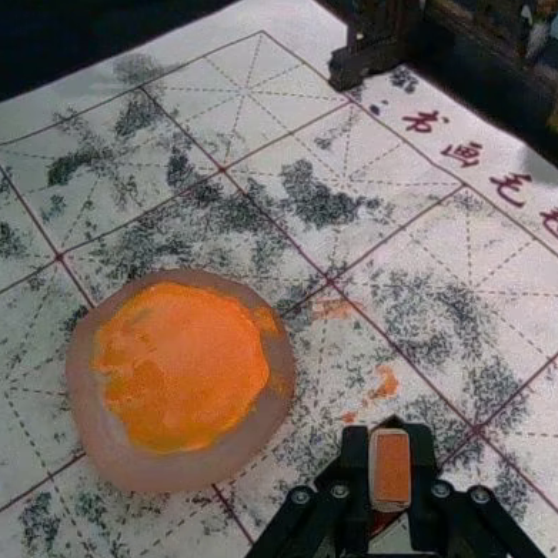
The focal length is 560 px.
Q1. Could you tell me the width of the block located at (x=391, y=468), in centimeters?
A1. 1.1cm

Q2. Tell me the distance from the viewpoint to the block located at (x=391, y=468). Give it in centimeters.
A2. 14.2cm

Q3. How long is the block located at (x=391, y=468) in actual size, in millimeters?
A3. 20mm

